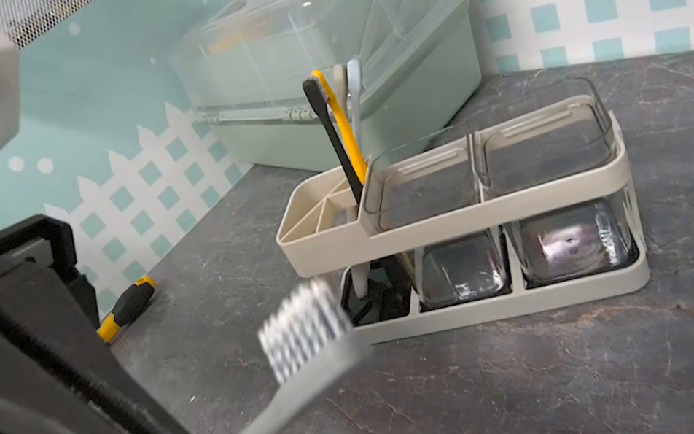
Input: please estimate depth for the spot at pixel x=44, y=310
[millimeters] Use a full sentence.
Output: The z-distance from the camera to the spot at pixel x=44, y=310 is 135 millimeters.
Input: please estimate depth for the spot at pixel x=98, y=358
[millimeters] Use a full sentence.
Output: The z-distance from the camera to the spot at pixel x=98, y=358 is 131 millimeters.
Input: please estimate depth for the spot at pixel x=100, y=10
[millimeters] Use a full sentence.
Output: The z-distance from the camera to the spot at pixel x=100, y=10 is 708 millimeters.
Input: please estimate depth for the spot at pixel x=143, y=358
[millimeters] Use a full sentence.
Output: The z-distance from the camera to the spot at pixel x=143, y=358 is 553 millimeters.
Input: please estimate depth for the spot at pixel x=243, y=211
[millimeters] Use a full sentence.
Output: The z-distance from the camera to the spot at pixel x=243, y=211 is 717 millimeters.
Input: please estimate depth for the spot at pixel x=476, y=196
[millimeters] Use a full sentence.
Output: The z-distance from the camera to the spot at pixel x=476, y=196 is 324 millimeters.
